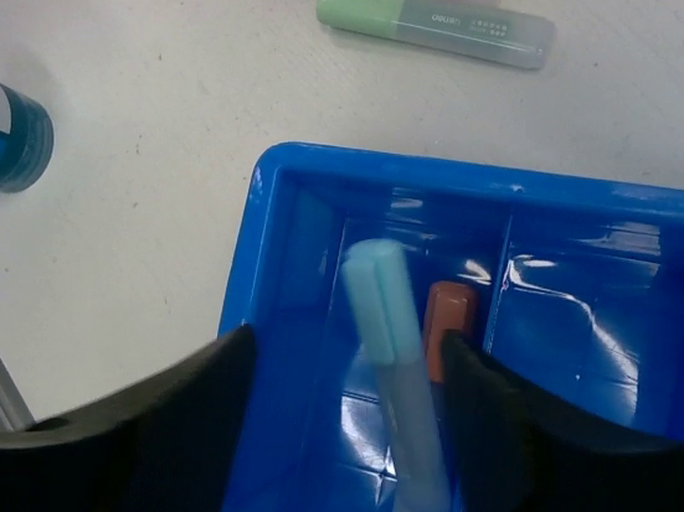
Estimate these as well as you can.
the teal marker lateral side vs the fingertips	right
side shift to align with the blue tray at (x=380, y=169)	right 10 millimetres
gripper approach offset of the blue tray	52 millimetres
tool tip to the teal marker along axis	11 millimetres
